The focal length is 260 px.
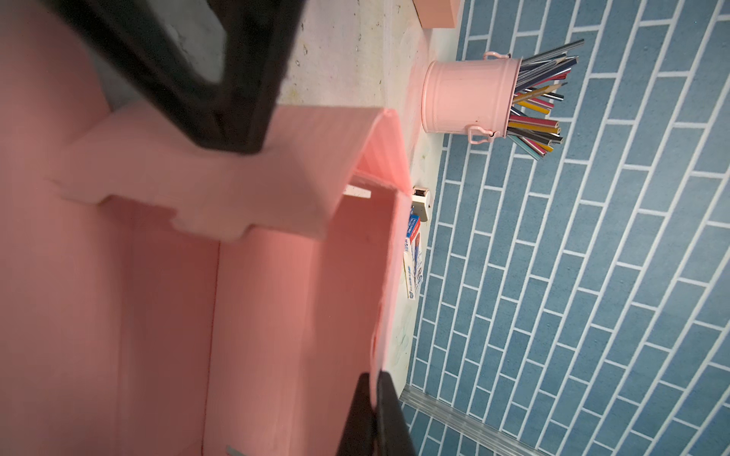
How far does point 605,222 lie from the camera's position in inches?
18.50

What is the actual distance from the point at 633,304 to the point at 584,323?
86 mm

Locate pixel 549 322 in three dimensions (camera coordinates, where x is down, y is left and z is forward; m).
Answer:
(0.170, -0.384, 0.556)

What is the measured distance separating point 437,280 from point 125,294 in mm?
620

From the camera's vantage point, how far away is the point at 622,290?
1.583 ft

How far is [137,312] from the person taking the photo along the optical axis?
0.105 m

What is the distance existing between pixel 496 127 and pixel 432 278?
1.274 feet

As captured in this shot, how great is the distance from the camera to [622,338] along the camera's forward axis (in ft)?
1.645

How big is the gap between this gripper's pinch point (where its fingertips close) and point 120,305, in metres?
0.099

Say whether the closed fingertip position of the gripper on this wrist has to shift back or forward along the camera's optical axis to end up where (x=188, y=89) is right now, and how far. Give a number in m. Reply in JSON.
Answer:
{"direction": "back", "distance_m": 0.041}

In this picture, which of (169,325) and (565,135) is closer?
(169,325)

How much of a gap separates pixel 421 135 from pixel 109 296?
0.397 m

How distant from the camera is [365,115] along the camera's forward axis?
2.55 inches

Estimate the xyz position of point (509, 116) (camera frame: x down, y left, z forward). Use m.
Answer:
(-0.150, -0.181, 0.338)

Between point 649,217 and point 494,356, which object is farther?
point 494,356

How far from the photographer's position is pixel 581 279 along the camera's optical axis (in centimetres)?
50.9

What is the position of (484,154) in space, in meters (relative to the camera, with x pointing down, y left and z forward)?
(-0.162, -0.236, 0.535)

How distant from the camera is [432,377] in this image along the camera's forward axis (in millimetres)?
737

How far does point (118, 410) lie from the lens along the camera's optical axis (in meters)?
0.107

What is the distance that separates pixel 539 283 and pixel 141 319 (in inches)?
24.90

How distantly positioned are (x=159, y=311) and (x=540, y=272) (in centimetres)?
61.9

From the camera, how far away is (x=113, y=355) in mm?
101

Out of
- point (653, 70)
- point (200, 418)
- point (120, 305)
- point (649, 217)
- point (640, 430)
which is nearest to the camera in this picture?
point (120, 305)

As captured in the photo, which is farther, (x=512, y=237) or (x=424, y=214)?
(x=512, y=237)

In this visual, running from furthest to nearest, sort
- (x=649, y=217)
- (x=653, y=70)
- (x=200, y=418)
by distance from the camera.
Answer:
1. (x=649, y=217)
2. (x=653, y=70)
3. (x=200, y=418)

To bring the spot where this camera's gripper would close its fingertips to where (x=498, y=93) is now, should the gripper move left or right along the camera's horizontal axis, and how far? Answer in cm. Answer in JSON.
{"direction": "right", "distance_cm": 16.2}

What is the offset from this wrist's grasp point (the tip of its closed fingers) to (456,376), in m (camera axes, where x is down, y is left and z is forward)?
(0.299, -0.231, 0.606)
